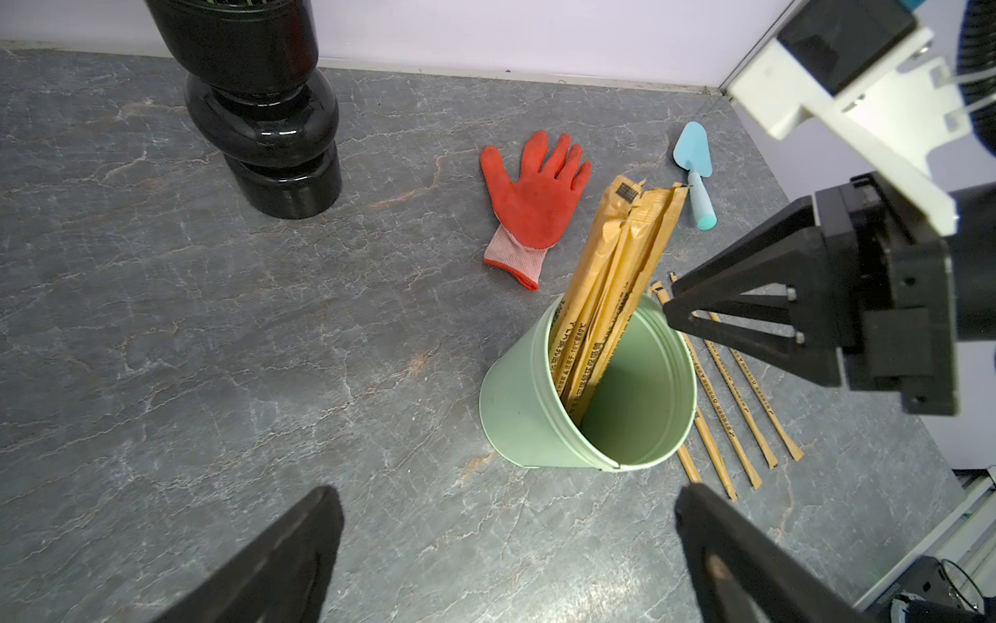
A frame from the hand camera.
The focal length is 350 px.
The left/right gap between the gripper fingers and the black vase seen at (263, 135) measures 17.9 centimetres left.
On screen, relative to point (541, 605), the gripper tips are higher.
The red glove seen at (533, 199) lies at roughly 42.8 centimetres from the camera.
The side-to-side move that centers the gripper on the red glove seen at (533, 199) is 3.9 centimetres right.
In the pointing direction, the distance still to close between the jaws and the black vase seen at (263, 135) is 22.6 centimetres.
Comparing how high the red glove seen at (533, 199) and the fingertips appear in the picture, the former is higher.
